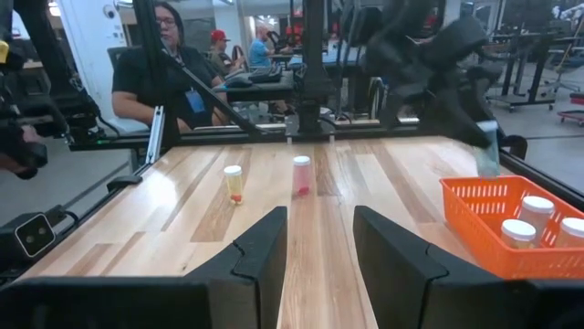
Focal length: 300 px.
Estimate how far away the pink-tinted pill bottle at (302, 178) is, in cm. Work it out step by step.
Physical size: about 7.0 cm
Edge pixels: (302, 156), (302, 196)
Size in the image = 196 - 156 = 40 px
Depth = focal length * physical size / size in the image = 300 * 7.0 / 40 = 52.5 cm
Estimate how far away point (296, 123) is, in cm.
81.5
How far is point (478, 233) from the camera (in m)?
0.316
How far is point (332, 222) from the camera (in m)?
0.423
